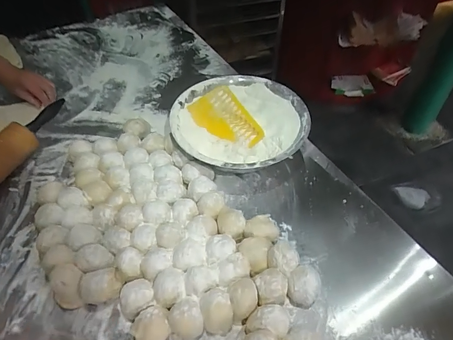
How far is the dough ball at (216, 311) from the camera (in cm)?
51.6
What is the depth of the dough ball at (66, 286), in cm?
54.1
